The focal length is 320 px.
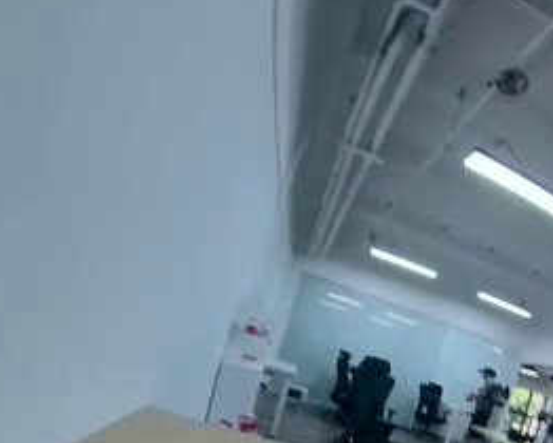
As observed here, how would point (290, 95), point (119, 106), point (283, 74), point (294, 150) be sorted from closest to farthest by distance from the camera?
point (119, 106)
point (283, 74)
point (290, 95)
point (294, 150)

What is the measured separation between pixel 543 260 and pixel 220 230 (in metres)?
5.026

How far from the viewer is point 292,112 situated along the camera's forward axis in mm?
2043

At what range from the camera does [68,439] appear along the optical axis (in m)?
0.527

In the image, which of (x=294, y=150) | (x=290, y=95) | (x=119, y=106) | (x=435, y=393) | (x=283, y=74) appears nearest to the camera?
(x=119, y=106)

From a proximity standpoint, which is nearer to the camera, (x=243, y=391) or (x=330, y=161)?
(x=243, y=391)

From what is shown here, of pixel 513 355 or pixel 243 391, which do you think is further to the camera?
pixel 513 355

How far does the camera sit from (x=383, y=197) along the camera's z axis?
188.86 inches

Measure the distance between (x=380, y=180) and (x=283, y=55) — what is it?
336.0 centimetres

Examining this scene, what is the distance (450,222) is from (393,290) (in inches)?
53.94

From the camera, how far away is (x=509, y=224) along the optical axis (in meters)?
3.762

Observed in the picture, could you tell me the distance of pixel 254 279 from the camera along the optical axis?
253.2 centimetres

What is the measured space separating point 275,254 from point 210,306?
6.206ft

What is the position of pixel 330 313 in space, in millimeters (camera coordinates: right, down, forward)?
(788, 1344, 4598)

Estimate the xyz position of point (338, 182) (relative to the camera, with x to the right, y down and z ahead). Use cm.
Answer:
(57.7, -38.3, 311.7)

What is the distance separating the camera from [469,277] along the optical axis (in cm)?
448.5

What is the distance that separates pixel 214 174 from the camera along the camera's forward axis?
1.124m

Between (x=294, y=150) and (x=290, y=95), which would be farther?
(x=294, y=150)

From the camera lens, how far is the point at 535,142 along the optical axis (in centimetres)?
251.8

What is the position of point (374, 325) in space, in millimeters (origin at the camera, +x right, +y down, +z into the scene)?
(1456, 1511, 4430)

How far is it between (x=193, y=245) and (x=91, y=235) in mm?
529

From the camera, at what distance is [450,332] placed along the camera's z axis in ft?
13.910

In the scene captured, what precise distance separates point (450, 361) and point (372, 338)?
1339 millimetres
